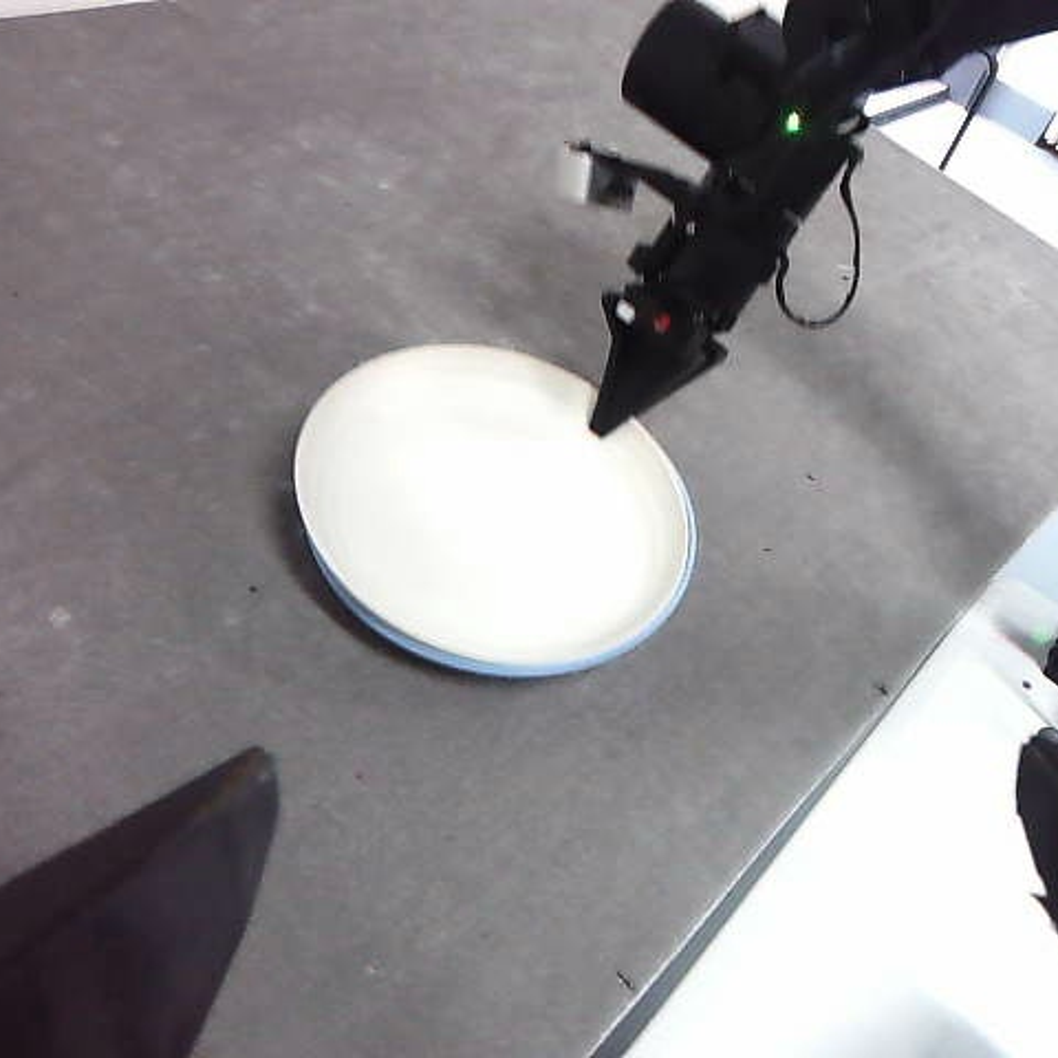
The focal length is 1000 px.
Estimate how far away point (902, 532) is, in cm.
64.8
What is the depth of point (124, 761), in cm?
40.8
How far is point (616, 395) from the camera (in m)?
0.554
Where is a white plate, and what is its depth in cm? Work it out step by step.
Location: (505, 541)
Edge pixels: (294, 471), (692, 551)
Size in the image = sqrt((692 - 294)^2 + (551 - 471)^2) = 406 px
Physical size: about 20.8 cm
Distance from the camera = focal length * physical size / size in the image = 1000 * 20.8 / 406 = 51.2 cm
